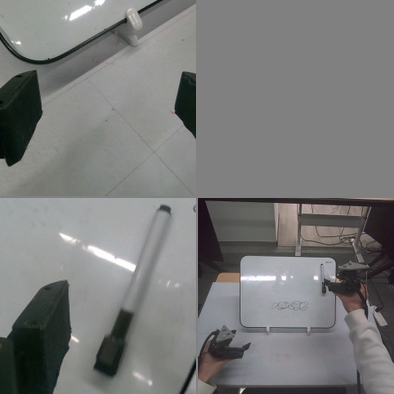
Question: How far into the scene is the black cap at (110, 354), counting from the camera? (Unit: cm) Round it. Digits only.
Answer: 17

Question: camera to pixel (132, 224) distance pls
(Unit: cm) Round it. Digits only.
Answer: 18

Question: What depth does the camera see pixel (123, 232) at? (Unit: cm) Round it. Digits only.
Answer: 18

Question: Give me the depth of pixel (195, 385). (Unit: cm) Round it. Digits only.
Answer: 30

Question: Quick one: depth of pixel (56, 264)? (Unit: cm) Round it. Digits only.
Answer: 20

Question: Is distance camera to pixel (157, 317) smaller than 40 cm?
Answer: Yes

